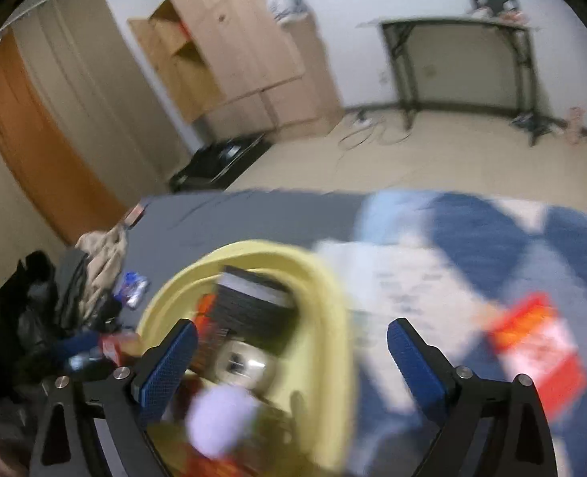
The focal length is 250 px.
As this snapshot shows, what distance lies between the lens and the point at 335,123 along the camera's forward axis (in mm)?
1724

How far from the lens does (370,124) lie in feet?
4.980

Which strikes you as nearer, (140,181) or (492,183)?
(492,183)

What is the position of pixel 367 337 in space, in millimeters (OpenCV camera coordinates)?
(60, 78, 181)

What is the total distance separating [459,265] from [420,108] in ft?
5.938

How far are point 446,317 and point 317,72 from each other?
180.7cm

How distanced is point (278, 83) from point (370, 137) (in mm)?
705

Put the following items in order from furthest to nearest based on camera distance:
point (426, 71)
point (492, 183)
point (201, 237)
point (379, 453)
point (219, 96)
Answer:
point (219, 96), point (426, 71), point (492, 183), point (201, 237), point (379, 453)

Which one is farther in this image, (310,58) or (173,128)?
(173,128)

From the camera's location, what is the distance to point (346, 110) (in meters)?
1.810

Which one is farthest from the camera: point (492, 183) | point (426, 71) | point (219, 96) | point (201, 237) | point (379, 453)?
point (219, 96)

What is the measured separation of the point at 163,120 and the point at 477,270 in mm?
2346

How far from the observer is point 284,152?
166.6cm

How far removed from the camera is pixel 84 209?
1327mm

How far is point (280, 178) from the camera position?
1434mm

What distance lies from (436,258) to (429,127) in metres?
1.477

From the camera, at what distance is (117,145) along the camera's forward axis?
150.6 cm

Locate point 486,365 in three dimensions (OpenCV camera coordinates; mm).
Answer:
(140, 89, 120)

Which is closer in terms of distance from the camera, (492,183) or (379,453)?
(379,453)

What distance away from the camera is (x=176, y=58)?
154.0cm

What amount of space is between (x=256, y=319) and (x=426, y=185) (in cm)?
104.0

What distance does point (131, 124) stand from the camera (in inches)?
61.38

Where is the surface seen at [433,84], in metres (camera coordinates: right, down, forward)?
(0.979, -1.104, 1.290)
